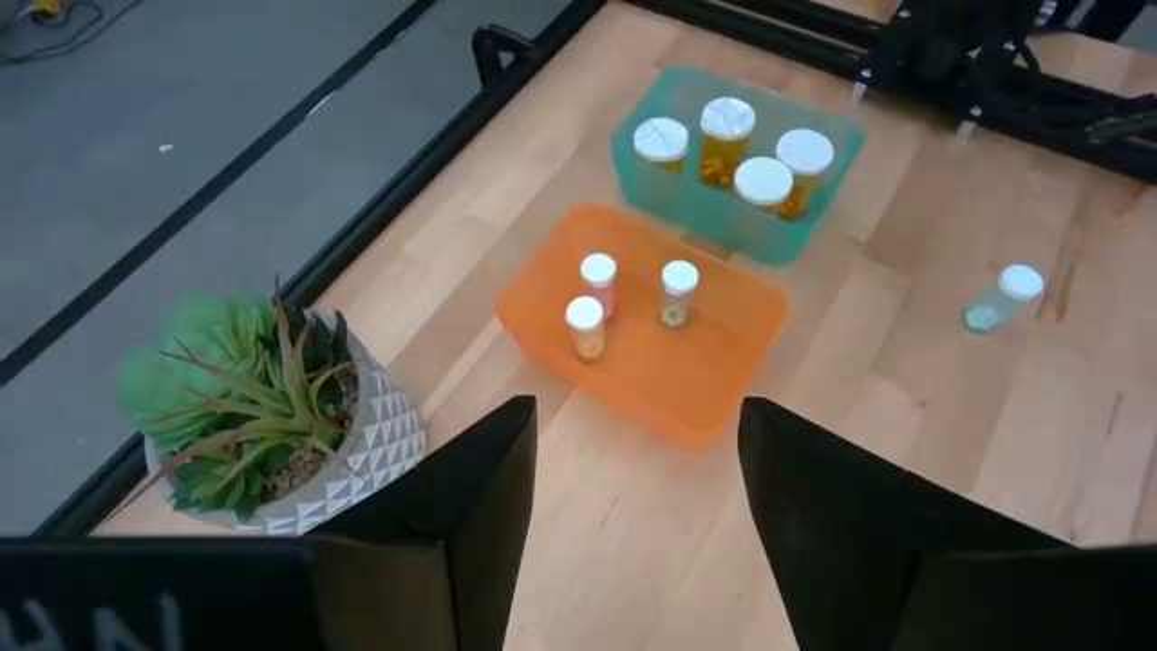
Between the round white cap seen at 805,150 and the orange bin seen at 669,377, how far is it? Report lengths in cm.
21.7 cm
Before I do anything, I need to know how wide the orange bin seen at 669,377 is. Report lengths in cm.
13.4 cm
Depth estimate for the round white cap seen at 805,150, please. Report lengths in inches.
18.9 in
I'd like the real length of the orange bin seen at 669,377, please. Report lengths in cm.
19.5 cm
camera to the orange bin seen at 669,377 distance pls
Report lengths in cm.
46.5 cm
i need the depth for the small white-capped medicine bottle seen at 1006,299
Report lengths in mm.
424 mm
